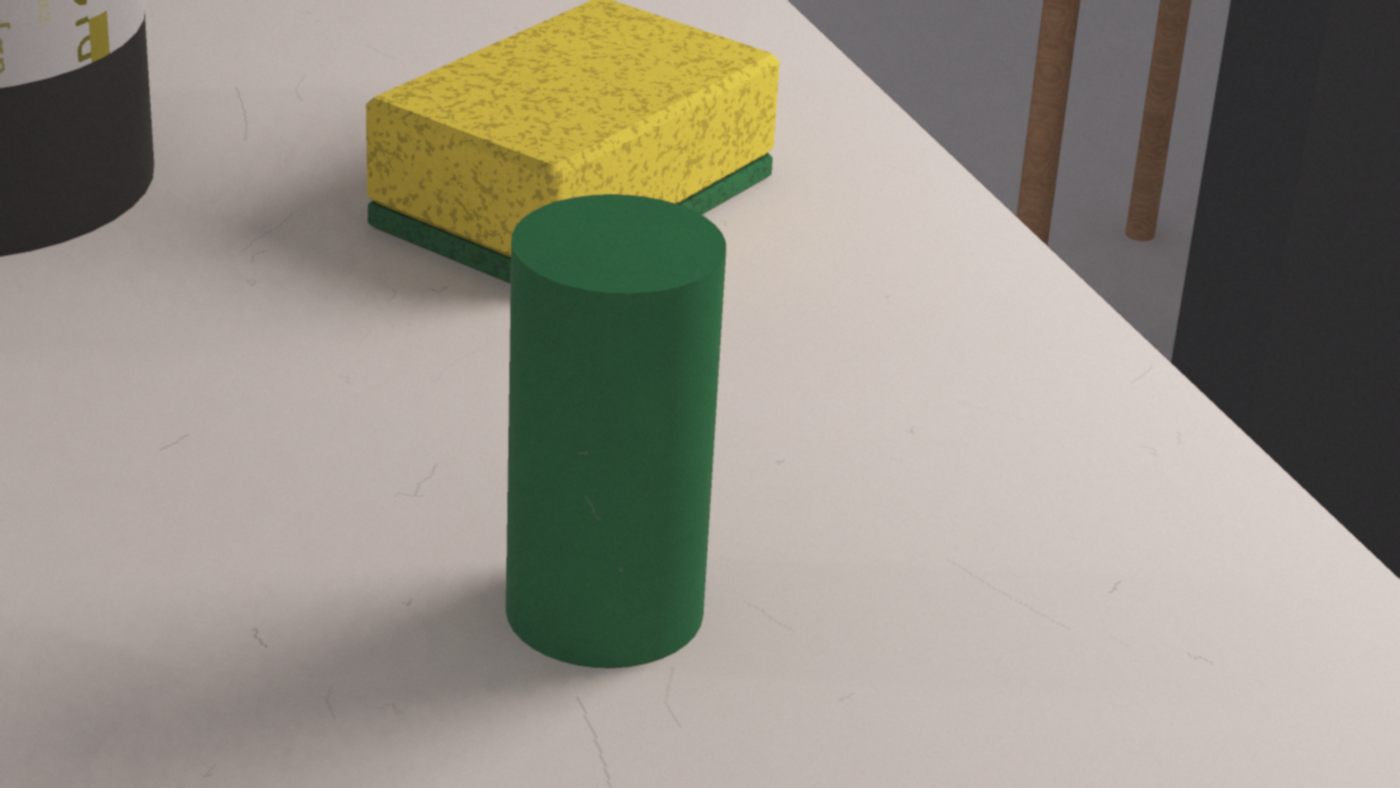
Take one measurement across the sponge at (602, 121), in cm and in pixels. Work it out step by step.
Real span ≈ 10.2 cm
Endpoints: (367, 205), (778, 60)
Apparent span = √((778 − 367)² + (205 − 60)²) = 436 px
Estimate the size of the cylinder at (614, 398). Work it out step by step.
Real span ≈ 8.2 cm
Endpoints: (608, 667), (620, 194)
Apparent span = √((620 − 608)² + (667 − 194)²) = 473 px
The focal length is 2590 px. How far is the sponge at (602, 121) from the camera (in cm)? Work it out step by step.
Depth = focal length × real span ÷ apparent span = 2590 × 10.2 ÷ 436 = 60.6 cm
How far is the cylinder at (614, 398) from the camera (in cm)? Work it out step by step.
Depth = focal length × real span ÷ apparent span = 2590 × 8.2 ÷ 473 = 44.9 cm
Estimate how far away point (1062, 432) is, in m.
0.529
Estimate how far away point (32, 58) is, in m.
0.553
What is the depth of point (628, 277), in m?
0.419
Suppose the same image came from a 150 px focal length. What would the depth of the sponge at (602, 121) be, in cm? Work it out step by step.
Depth = focal length × real span ÷ apparent span = 150 × 10.2 ÷ 436 = 3.5 cm
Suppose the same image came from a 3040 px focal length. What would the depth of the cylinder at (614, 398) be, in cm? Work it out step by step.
Depth = focal length × real span ÷ apparent span = 3040 × 8.2 ÷ 473 = 52.7 cm
